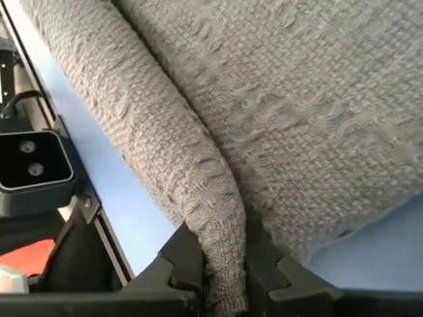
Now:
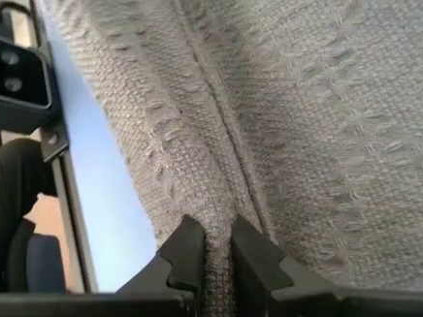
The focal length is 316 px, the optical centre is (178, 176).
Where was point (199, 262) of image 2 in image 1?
on the gripper
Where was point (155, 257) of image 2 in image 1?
on the gripper
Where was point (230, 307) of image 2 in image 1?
moved
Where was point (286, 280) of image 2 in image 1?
on the gripper
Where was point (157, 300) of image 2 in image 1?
on the gripper
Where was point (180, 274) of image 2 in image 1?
on the gripper
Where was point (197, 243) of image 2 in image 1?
on the gripper
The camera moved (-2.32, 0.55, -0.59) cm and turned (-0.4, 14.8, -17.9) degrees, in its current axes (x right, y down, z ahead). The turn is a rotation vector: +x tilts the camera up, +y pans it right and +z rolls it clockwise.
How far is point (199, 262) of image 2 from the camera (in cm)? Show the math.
In image 1: it moves with the camera, so can't triangulate
Depth by eye ~ 7.4 cm
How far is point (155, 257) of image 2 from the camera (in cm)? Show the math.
In image 1: it moves with the camera, so can't triangulate
Depth by eye ~ 7.3 cm
